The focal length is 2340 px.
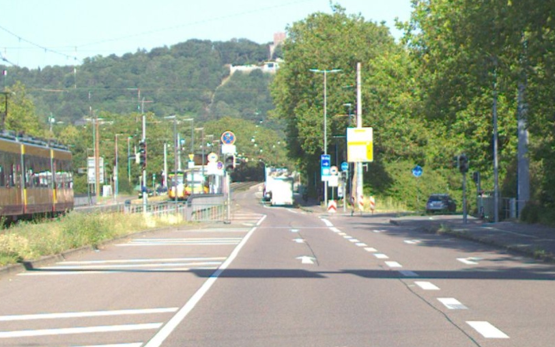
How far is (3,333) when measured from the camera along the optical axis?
23813 millimetres

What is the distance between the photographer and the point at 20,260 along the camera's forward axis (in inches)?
1577

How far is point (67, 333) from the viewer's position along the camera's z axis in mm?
24047

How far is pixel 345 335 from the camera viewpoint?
947 inches
